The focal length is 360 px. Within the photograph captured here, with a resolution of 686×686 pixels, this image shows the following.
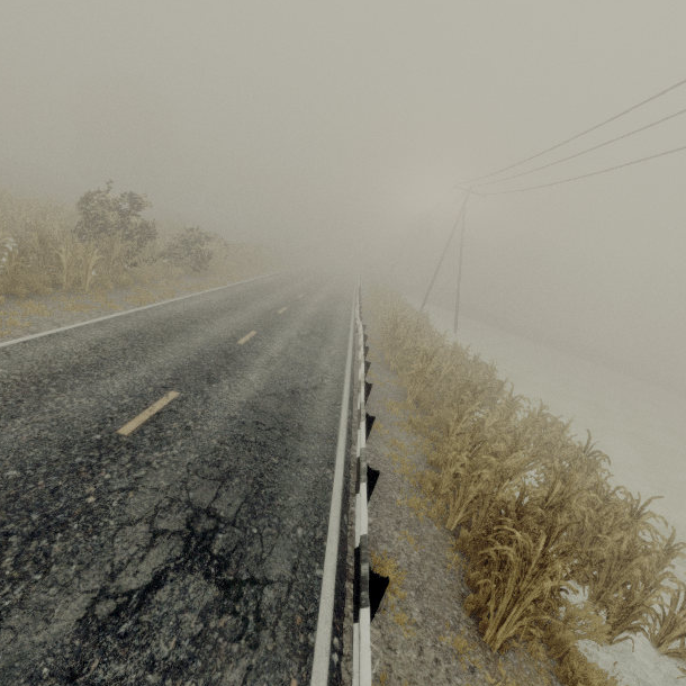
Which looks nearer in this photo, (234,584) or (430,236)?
(234,584)

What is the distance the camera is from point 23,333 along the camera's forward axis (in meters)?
8.31

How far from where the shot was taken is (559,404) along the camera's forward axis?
21855 mm

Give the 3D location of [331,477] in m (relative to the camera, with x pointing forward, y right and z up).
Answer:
(6.57, -0.21, -2.47)

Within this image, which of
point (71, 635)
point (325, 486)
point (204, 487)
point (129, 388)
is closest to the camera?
point (71, 635)

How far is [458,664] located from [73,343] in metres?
9.30

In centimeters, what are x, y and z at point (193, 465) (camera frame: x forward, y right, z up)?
(561, -232, -191)

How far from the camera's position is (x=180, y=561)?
4082 millimetres

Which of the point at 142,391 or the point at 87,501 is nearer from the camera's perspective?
the point at 87,501

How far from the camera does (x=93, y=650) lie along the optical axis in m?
3.08

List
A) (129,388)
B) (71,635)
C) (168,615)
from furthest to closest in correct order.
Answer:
(129,388)
(168,615)
(71,635)

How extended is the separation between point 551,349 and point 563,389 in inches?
1117

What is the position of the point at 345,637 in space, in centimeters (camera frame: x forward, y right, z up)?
(407, 3, -336)

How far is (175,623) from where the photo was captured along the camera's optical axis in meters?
3.49

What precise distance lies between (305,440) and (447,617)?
3800 millimetres

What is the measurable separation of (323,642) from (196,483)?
106 inches

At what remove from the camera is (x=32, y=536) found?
12.5 feet

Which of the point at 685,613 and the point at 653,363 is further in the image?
the point at 653,363

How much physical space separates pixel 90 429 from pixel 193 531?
2.57 meters

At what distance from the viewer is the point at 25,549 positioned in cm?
366
